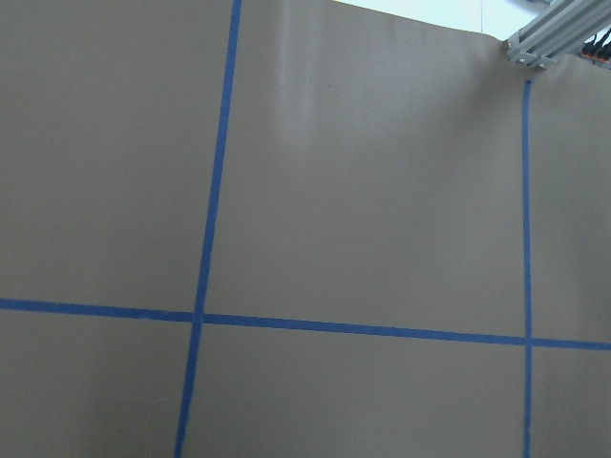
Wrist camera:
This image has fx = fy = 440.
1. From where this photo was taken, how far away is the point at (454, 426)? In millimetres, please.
507
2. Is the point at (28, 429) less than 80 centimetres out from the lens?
Yes
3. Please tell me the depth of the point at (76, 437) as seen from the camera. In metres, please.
0.411
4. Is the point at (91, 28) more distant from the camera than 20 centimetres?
Yes
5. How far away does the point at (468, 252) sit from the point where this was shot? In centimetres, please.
54.7
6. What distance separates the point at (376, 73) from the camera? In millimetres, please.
552
